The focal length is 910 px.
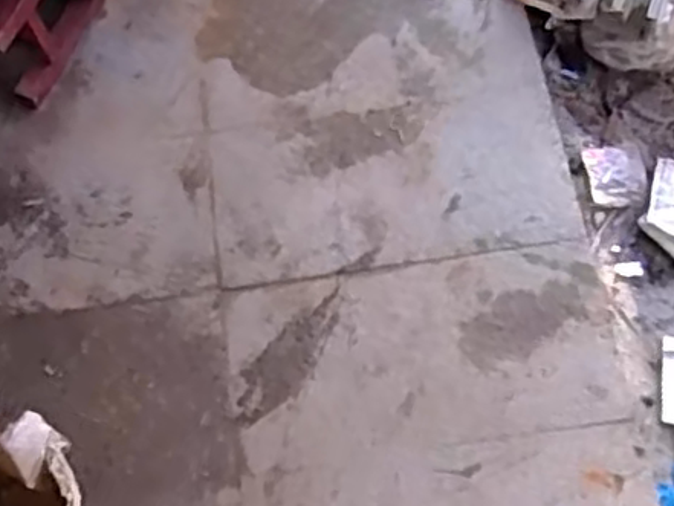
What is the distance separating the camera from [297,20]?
1604 mm

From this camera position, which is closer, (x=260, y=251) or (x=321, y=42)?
(x=260, y=251)

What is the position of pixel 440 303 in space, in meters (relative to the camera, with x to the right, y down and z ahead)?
(0.160, 0.078, 1.394)

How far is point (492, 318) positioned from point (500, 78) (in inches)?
16.68

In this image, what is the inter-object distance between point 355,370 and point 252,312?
0.186 m

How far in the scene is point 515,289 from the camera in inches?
55.22

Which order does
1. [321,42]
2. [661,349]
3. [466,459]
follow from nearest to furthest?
1. [466,459]
2. [661,349]
3. [321,42]

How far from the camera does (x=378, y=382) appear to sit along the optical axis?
134.9 cm

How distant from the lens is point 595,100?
1.618m

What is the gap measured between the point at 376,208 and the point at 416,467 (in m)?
0.416

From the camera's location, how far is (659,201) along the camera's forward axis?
4.917 feet

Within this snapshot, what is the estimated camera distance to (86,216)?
1.477m

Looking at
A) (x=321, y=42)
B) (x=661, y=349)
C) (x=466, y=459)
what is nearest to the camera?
(x=466, y=459)

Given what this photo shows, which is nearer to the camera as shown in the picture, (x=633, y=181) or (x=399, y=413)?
(x=399, y=413)

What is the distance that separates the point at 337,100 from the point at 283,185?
0.182 metres

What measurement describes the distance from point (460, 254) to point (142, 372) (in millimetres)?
522

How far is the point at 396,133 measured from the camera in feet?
4.961

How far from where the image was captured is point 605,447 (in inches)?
51.18

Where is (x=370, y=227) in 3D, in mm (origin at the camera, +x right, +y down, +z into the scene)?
(54, -41, 1451)

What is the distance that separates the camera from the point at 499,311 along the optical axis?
1390 mm

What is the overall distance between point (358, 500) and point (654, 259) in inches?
25.30

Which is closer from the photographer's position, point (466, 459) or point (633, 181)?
point (466, 459)

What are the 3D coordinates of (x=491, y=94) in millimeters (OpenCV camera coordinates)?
(258, -265, 1523)
